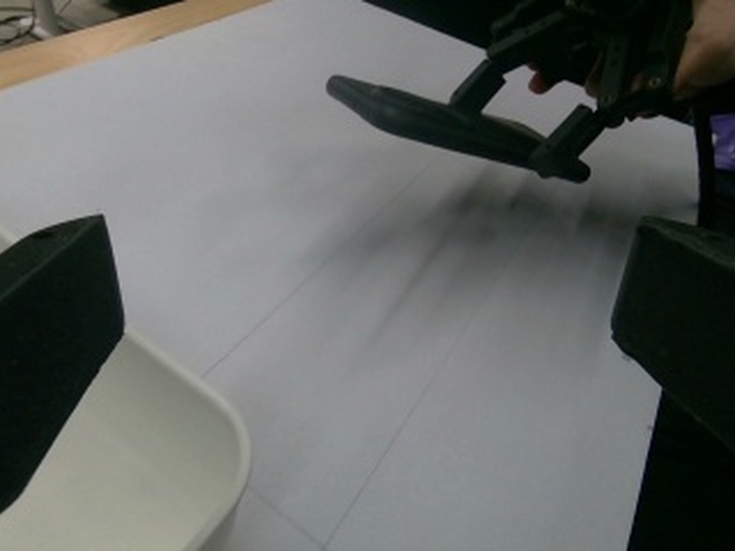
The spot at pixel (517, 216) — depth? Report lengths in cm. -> 38.4
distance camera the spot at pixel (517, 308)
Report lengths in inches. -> 12.5
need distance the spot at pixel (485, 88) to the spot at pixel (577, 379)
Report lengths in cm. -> 19.9
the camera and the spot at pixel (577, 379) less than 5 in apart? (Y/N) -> N
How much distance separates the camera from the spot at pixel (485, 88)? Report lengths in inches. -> 13.6
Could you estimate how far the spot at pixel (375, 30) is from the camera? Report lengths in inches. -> 22.8
